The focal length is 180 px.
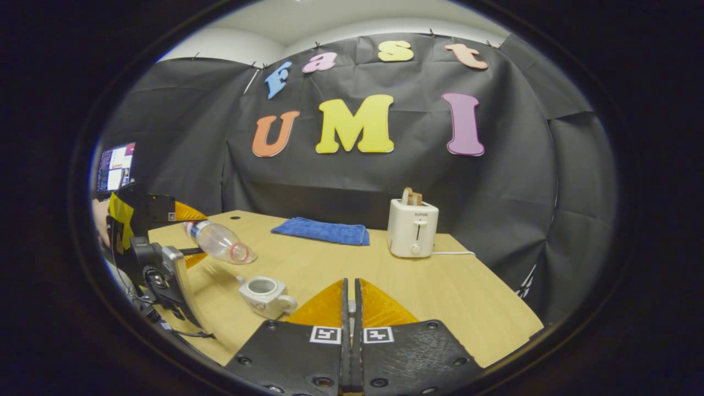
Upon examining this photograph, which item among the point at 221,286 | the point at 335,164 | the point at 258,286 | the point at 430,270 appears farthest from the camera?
the point at 335,164

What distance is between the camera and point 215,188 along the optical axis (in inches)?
36.61

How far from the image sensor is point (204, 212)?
864mm

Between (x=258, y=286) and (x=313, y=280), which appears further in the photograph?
(x=313, y=280)

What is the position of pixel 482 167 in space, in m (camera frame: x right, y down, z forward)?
(0.482, -0.150, 0.515)

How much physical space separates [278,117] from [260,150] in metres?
0.24

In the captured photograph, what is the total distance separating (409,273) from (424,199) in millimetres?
362

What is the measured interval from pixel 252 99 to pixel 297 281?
1.39m

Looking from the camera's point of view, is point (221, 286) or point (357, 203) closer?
point (221, 286)

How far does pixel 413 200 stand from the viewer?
521 millimetres

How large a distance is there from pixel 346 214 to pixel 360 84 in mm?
715

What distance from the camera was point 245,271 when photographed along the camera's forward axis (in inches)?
12.44

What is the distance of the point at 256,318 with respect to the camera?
18.0 centimetres

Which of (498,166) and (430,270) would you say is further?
(498,166)

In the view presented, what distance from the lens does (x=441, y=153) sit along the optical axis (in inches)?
22.36

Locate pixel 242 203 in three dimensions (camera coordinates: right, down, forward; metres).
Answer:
(-0.704, 0.003, 0.936)

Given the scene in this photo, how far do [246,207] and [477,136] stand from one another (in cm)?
125.1

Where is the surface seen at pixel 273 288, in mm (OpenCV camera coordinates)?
(-122, 147, 214)

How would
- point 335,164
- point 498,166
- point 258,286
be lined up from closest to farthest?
point 258,286, point 498,166, point 335,164

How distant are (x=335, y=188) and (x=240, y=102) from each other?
1.21m

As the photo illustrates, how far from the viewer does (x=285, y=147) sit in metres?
0.82

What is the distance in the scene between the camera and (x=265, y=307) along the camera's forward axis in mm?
170

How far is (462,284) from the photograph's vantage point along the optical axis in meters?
0.30
